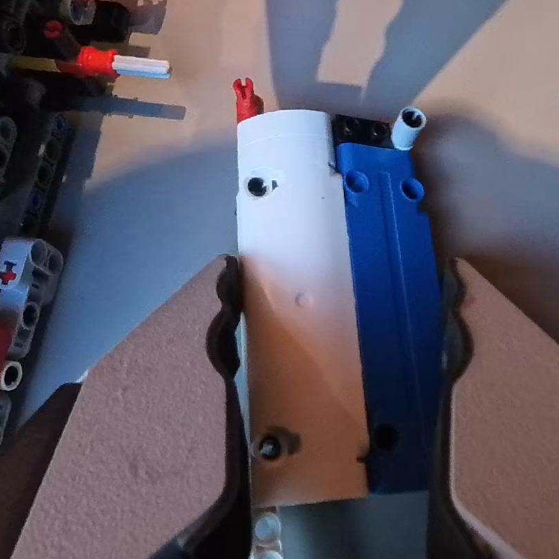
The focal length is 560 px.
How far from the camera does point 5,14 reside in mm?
136

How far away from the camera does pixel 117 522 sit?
7.1cm

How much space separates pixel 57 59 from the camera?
0.165 meters

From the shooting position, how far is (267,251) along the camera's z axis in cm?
13.6

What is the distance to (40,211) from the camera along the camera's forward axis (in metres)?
0.168

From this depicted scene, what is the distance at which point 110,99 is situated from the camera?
0.184 meters

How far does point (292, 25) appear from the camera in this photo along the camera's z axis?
183 millimetres

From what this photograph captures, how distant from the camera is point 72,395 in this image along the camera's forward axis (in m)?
0.093

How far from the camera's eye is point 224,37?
18.5cm
